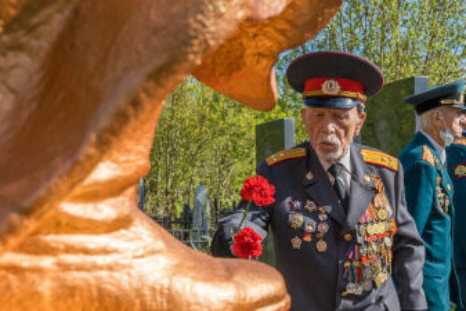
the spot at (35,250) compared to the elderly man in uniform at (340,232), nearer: spot at (35,250)
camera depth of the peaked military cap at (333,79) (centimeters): 283.2
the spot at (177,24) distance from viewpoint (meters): 1.471
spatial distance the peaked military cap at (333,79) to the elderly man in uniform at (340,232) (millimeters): 500
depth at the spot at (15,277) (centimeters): 150.4
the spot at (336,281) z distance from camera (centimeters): 271.3
